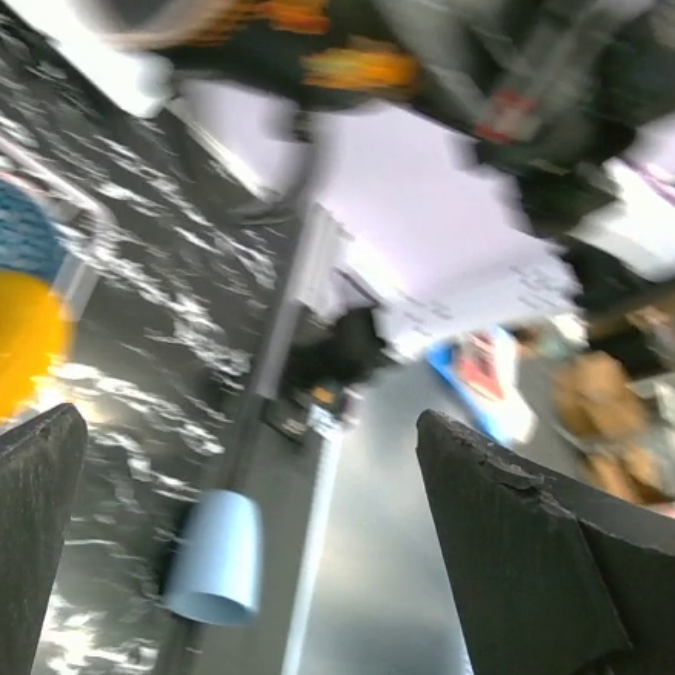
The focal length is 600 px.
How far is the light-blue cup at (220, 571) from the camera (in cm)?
53.6
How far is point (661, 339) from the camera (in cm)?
339.6
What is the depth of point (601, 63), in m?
0.284
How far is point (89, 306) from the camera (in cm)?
59.4
